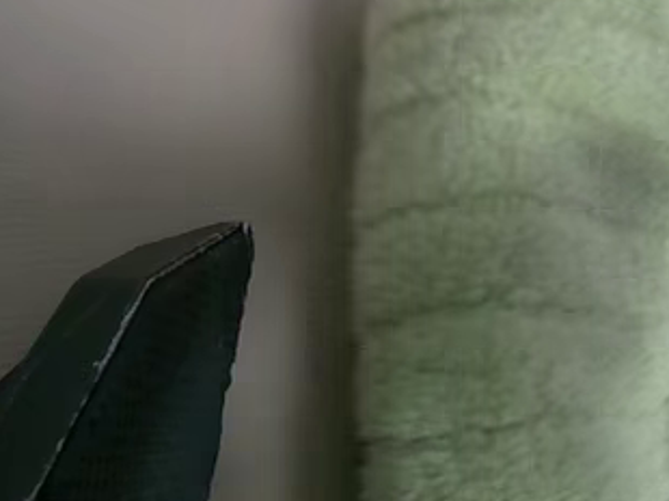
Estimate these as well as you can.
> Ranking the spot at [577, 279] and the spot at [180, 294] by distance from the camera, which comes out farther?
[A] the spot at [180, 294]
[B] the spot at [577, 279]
[B] the spot at [577, 279]
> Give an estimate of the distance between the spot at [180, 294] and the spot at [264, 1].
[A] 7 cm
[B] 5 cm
[B] 5 cm
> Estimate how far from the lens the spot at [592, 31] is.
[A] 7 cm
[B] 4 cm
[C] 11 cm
[C] 11 cm
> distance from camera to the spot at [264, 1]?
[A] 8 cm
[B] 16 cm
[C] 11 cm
[C] 11 cm
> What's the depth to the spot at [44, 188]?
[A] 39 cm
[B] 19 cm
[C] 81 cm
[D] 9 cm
[D] 9 cm
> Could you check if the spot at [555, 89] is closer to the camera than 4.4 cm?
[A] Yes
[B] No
[B] No
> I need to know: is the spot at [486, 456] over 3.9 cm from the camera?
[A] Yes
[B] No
[A] Yes
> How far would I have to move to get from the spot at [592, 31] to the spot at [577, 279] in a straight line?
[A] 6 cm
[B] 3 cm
[B] 3 cm
